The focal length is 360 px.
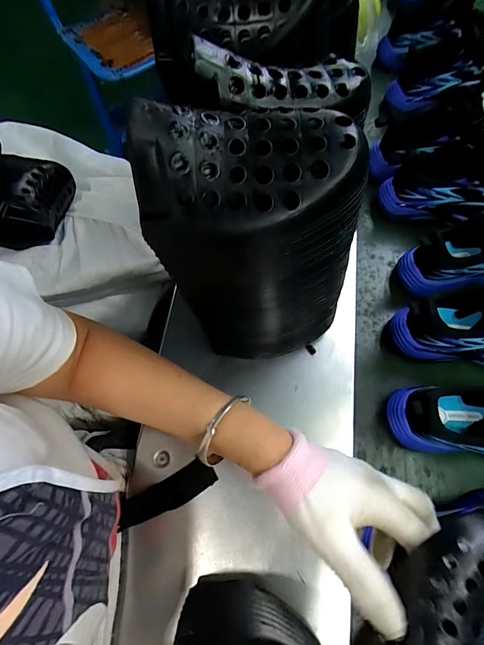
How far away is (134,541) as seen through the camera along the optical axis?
0.370 meters

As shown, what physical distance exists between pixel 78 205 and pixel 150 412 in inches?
15.81

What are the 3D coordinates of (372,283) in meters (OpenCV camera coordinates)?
(0.182, -0.055, 0.501)

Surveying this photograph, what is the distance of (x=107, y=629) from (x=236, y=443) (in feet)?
0.697

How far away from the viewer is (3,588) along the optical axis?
0.166 meters

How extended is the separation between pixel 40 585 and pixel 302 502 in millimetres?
154

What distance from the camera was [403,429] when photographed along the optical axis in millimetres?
399

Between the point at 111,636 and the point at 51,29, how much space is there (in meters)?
1.183

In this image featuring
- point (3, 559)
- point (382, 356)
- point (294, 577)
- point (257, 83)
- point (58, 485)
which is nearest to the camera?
point (3, 559)

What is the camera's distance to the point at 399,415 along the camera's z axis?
1.312 feet

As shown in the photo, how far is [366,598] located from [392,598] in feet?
0.049

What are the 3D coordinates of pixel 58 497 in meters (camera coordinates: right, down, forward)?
(-0.097, 0.092, 0.189)

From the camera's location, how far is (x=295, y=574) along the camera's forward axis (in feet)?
1.142

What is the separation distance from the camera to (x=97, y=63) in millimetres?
854

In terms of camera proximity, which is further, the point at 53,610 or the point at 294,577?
the point at 294,577

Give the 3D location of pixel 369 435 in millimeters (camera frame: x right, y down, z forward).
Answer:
(149, 132, 419)

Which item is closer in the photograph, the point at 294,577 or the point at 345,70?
the point at 345,70

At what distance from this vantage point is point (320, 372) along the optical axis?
16.98 inches

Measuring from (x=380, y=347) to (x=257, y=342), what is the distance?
7.15 inches

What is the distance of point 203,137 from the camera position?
209 mm

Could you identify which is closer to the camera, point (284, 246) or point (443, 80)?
point (284, 246)

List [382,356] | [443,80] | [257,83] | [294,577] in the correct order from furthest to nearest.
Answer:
[443,80] > [382,356] > [294,577] > [257,83]

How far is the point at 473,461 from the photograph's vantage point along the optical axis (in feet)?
1.395
